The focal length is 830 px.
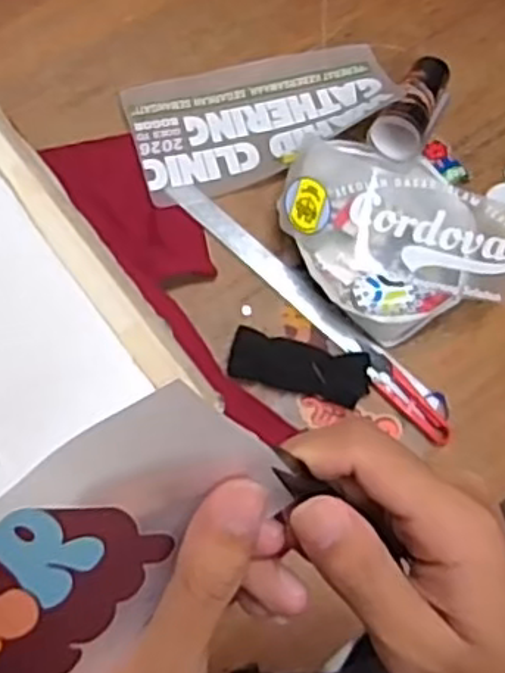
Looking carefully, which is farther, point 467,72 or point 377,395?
point 467,72

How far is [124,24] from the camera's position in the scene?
879 mm

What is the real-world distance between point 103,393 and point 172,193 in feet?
0.940

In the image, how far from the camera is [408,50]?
0.888m

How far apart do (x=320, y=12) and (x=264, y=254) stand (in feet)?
0.970

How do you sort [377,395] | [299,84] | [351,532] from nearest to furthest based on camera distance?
[351,532]
[377,395]
[299,84]

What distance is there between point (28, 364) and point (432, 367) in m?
0.388

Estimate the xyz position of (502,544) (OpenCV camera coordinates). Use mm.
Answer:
(77, 63, 269)

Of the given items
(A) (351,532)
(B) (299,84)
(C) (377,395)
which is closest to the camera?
(A) (351,532)

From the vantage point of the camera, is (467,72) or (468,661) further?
(467,72)

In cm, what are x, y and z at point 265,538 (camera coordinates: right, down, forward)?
(0.4, 6.0, 26.1)

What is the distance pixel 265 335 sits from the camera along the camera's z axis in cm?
79.6

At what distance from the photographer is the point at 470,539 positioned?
10.36 inches

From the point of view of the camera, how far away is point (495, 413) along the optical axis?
802 mm

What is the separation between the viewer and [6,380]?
59.6 cm

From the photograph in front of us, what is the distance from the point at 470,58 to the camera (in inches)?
35.38

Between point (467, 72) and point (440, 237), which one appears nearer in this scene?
point (440, 237)

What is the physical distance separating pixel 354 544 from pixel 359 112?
65.6 cm

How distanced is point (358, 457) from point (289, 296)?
1.816 feet

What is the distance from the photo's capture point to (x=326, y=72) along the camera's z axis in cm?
87.5

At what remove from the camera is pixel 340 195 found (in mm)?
812

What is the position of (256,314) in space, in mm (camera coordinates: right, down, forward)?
(4, -22, 799)

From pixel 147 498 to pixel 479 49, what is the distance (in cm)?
80.8
